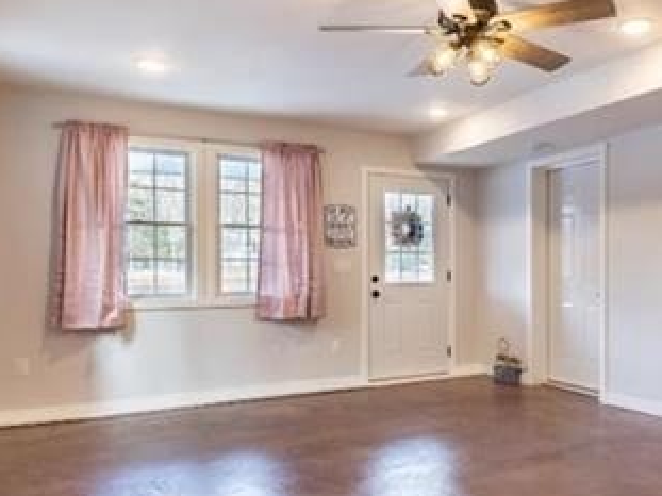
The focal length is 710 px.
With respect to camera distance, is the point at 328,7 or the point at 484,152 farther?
the point at 484,152

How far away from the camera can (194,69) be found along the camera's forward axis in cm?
520

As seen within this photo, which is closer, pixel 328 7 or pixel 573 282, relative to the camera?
pixel 328 7

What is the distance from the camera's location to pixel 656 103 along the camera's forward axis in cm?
448

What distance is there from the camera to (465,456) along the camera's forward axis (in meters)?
4.40

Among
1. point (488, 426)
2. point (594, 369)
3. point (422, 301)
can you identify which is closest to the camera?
point (488, 426)

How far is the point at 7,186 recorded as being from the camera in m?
6.03

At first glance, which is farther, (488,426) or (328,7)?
(488,426)

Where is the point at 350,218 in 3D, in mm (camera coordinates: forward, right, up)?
(7095, 219, 291)

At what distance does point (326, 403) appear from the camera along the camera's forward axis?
20.7 feet

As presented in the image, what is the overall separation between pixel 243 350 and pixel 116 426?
1.31 meters

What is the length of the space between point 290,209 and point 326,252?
61 centimetres

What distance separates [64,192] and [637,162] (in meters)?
4.53

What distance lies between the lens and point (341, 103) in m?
5.96

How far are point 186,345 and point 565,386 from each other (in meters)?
3.48

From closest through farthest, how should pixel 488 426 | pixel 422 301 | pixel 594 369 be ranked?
pixel 488 426, pixel 594 369, pixel 422 301

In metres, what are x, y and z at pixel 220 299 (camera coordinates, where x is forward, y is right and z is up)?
(6.59, -0.94, -0.46)

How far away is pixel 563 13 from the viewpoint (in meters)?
2.97

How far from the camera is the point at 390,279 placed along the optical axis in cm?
731

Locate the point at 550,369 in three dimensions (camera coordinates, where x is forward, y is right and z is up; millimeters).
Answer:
(6759, 2182, -1213)

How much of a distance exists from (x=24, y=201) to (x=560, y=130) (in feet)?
13.8

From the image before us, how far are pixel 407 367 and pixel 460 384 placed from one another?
2.01ft

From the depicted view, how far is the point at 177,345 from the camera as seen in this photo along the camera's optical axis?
21.1 feet
